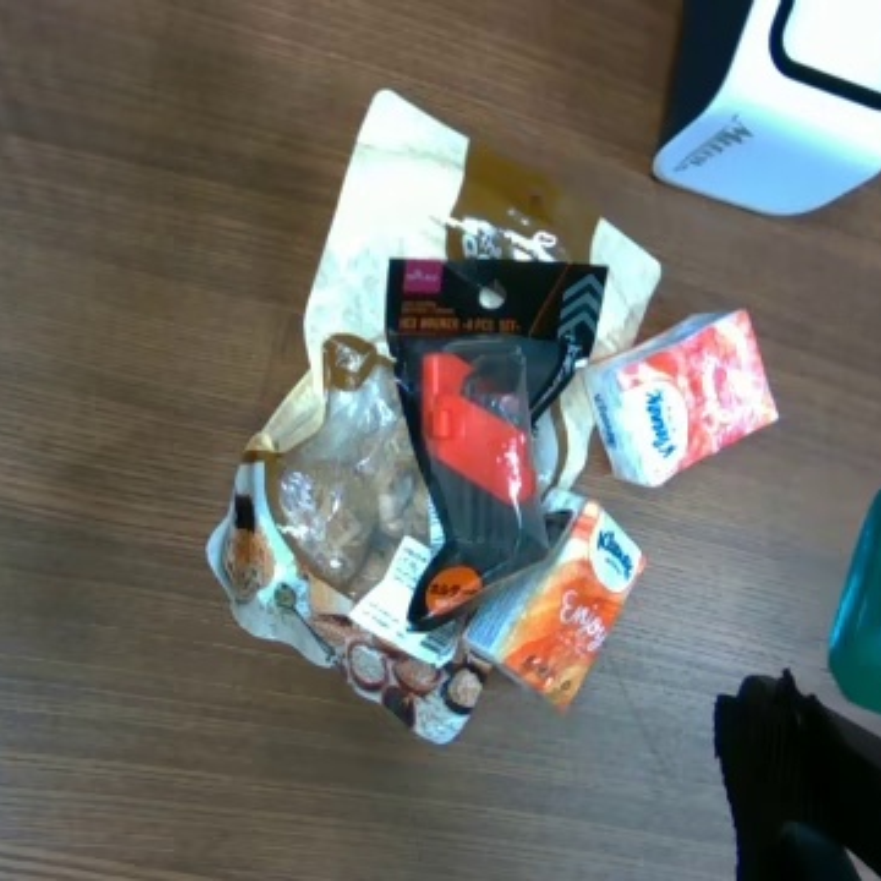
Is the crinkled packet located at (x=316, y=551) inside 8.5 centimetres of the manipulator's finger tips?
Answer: No
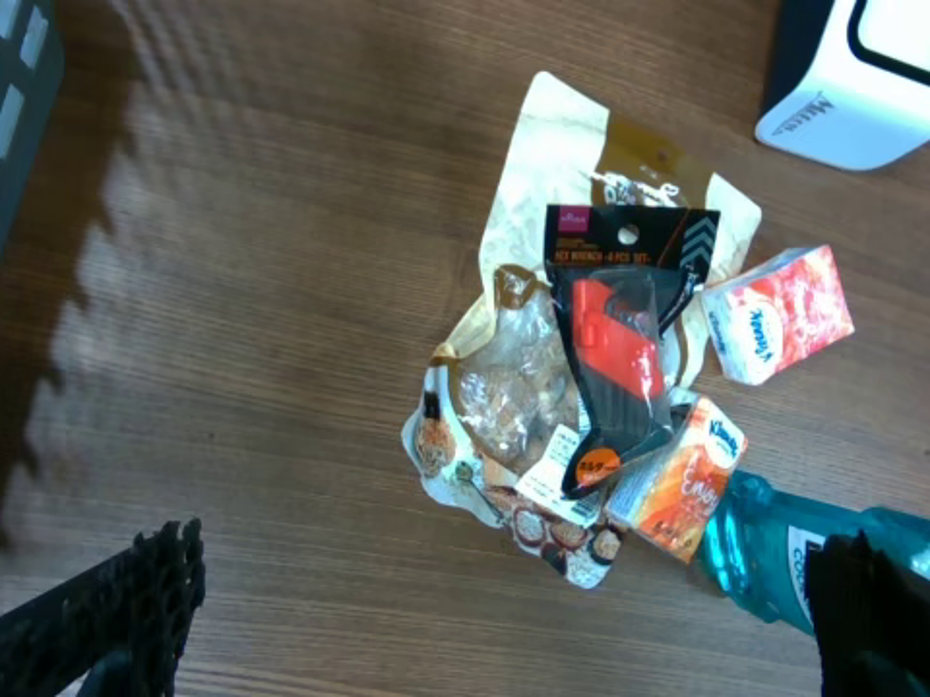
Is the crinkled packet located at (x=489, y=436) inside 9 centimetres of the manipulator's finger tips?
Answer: No
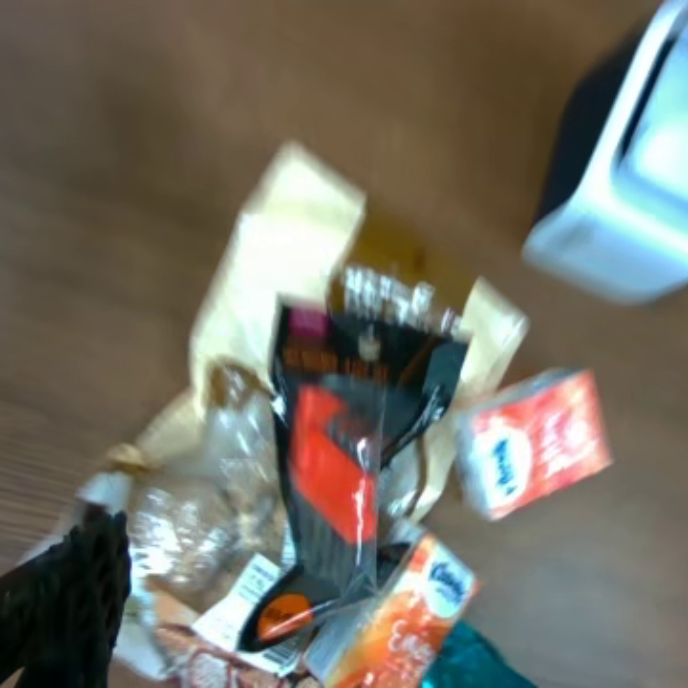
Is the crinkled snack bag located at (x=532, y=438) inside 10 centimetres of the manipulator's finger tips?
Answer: No
